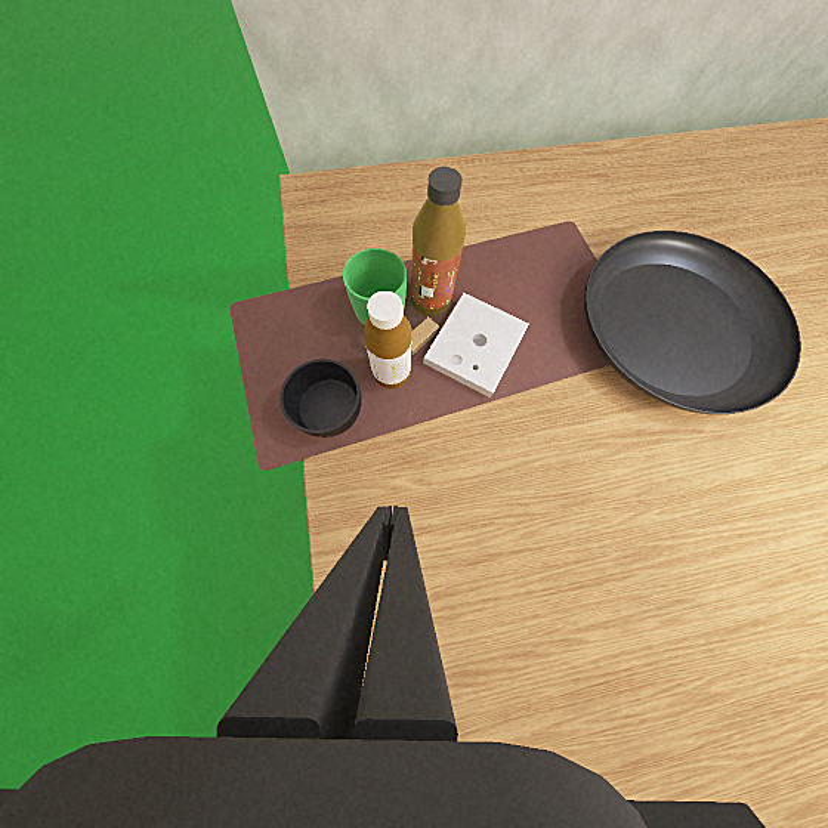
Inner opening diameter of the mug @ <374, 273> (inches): 2.7
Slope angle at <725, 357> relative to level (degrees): 0
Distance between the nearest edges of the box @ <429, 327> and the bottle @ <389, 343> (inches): 0.3
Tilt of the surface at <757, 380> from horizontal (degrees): 28
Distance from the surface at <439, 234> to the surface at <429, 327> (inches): 4.6
